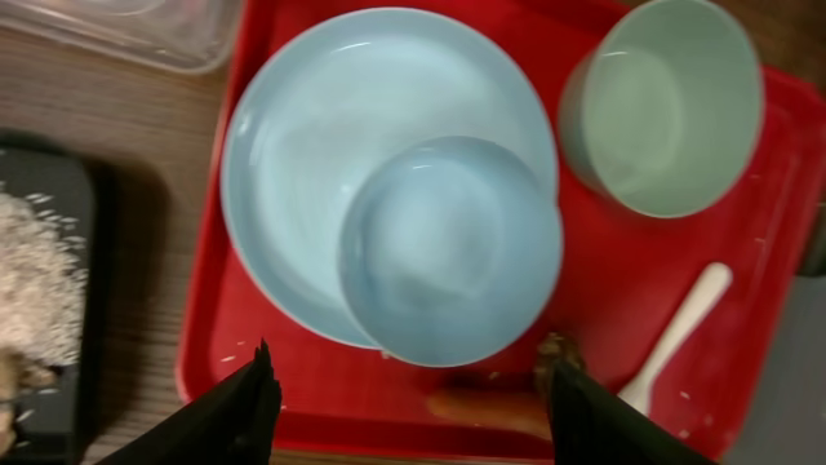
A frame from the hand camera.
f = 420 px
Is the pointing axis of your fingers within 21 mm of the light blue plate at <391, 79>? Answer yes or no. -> No
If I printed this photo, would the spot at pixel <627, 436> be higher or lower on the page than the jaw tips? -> In the photo, the spot at pixel <627, 436> appears lower than the jaw tips.
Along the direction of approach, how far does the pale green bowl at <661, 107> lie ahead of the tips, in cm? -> The axial distance from the jaws to the pale green bowl at <661, 107> is 22.3 cm.
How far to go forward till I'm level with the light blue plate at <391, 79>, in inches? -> The approach depth from the fingertips to the light blue plate at <391, 79> is about 7.1 in.
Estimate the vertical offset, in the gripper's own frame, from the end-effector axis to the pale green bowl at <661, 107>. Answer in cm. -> The TCP, moving up or down in the tool frame to center on the pale green bowl at <661, 107>, needs to go 2.4 cm up.
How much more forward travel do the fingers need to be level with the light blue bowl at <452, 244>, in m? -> Along the tool axis, the light blue bowl at <452, 244> sits beyond the tool tip by 0.161 m.
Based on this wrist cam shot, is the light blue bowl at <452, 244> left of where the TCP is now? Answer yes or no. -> No
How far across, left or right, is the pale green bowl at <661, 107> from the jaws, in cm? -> The lateral offset of the pale green bowl at <661, 107> from the gripper fingertips is 17.0 cm to the right.
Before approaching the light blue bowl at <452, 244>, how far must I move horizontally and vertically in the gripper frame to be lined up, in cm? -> The sideways and vertical offset from the gripper's axis to the light blue bowl at <452, 244> is 2.5 cm to the right and 4.9 cm down.
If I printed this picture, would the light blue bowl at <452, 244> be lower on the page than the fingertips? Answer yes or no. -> No.
